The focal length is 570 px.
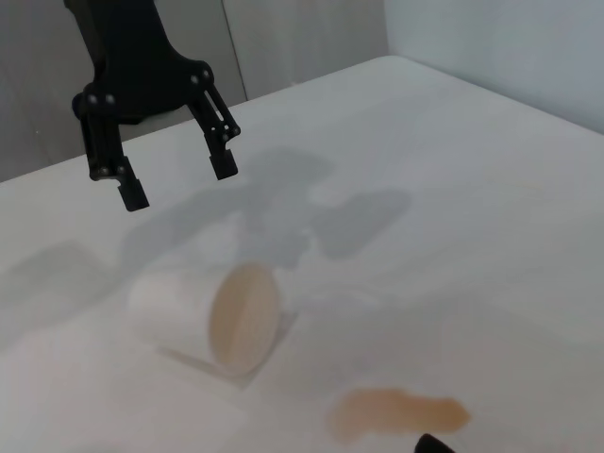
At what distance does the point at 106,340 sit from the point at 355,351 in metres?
0.184

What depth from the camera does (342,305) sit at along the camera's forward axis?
1.352 feet

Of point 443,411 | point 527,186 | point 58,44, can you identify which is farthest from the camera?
point 58,44

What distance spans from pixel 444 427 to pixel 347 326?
0.099 m

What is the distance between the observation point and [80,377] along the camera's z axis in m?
0.393

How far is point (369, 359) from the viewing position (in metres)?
0.368

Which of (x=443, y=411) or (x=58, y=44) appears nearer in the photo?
(x=443, y=411)

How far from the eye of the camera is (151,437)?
1.128 feet

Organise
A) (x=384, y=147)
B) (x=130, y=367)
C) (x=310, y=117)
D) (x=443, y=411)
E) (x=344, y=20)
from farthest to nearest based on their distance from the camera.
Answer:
(x=344, y=20)
(x=310, y=117)
(x=384, y=147)
(x=130, y=367)
(x=443, y=411)

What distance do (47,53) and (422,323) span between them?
5.090ft

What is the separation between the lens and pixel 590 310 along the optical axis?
37.5 centimetres

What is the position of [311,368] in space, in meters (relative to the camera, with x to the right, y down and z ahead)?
(0.002, 0.090, 0.368)

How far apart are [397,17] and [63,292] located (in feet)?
1.833

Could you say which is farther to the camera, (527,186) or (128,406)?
(527,186)

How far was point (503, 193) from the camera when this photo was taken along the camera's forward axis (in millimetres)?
497

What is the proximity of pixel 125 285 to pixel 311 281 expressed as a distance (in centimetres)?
15.6

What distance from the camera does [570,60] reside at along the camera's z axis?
55.7 centimetres

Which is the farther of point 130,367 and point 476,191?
point 476,191

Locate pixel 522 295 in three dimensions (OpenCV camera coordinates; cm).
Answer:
(14.7, 4.7, 39.4)

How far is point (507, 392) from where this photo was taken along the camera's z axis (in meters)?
0.333

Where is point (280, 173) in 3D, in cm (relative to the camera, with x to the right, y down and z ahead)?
(-2.9, -5.7, 58.8)

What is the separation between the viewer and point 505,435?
1.020 ft

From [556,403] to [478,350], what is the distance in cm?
5.4
